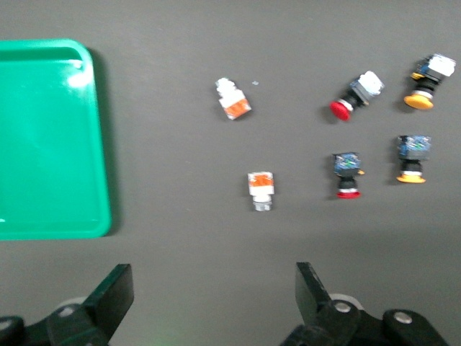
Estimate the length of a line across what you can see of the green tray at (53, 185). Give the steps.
True span ~ 33.3 cm
Edge pixels: (55, 39), (55, 238)
Apparent span = 238 - 39 = 199 px
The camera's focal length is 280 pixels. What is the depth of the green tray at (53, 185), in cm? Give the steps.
Distance = focal length * true span / apparent span = 280 * 33.3 / 199 = 46.9 cm
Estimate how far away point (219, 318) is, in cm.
54.6
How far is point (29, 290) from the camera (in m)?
0.547
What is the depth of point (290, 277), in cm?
52.6
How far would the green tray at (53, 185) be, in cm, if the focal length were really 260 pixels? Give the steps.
Distance = focal length * true span / apparent span = 260 * 33.3 / 199 = 43.5 cm
